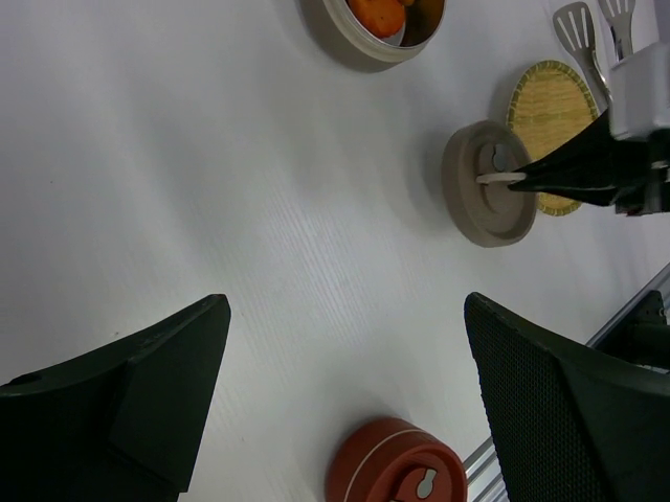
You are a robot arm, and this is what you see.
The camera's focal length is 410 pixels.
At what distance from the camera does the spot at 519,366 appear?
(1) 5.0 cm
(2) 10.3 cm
2
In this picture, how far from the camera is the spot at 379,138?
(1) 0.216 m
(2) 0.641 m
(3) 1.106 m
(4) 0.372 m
4
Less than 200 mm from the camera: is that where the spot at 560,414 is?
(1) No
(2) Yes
2
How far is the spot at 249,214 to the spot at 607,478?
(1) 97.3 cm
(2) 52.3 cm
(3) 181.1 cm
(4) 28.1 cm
4
